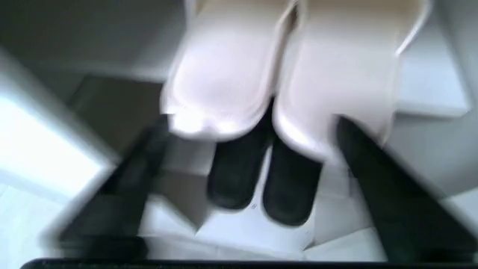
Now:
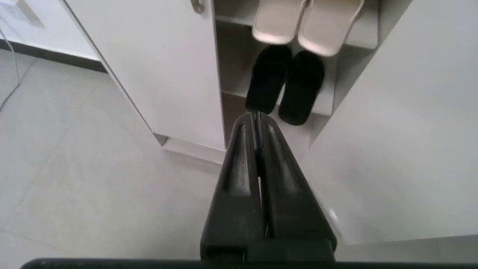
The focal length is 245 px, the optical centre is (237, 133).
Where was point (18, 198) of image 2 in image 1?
out of view
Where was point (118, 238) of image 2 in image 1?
out of view
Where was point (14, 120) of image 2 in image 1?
out of view
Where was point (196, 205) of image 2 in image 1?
out of view
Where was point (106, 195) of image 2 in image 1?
out of view
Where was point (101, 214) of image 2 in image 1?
out of view
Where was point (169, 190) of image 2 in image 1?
out of view
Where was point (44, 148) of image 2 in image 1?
out of view
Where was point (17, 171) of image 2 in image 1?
out of view
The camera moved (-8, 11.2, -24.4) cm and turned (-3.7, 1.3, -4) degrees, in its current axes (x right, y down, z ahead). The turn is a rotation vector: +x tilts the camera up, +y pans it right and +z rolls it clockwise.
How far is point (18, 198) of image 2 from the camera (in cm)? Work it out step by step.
Same point in image 1: out of view, so can't triangulate
Depth by eye ≈ 90.5 cm
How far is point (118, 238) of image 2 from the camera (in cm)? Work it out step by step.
Same point in image 1: out of view, so can't triangulate
Depth by eye ≈ 83.9 cm
